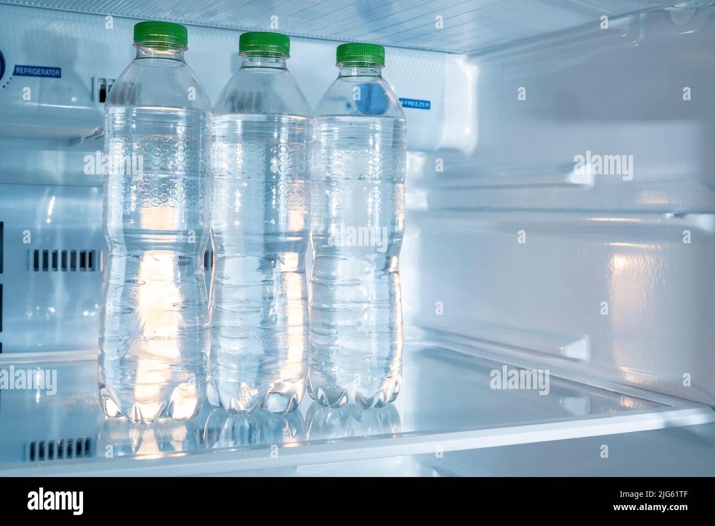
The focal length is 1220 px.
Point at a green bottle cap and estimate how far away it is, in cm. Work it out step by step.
Position in the image: (161, 33)
Opposite edges: (135, 30), (188, 35)
Size in the image = √((188 - 135)² + (35 - 30)²) = 53 px
True size ≈ 3.1 cm
Depth = focal length × true size / size in the image = 1220 × 3.1 / 53 = 71.4 cm
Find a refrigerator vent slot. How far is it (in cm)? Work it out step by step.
Position in the image: (64, 261)
Opposite edges: (30, 261), (99, 261)
Size in the image = 99 - 30 = 69 px
True size ≈ 5.1 cm
Depth = focal length × true size / size in the image = 1220 × 5.1 / 69 = 90.2 cm
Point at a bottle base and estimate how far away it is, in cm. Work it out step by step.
Position in the image: (154, 405)
Opposite edges: (102, 408), (203, 401)
Size in the image = √((203 - 102)² + (408 - 401)²) = 101 px
True size ≈ 6.1 cm
Depth = focal length × true size / size in the image = 1220 × 6.1 / 101 = 73.7 cm
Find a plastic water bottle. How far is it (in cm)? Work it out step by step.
Position in the image: (155, 233)
Opposite edges: (152, 419), (161, 24)
Size in the image = √((161 - 152)² + (419 - 24)²) = 395 px
True size ≈ 24.0 cm
Depth = focal length × true size / size in the image = 1220 × 24.0 / 395 = 74.1 cm
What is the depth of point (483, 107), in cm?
100.2
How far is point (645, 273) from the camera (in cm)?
83.6
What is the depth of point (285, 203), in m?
0.773
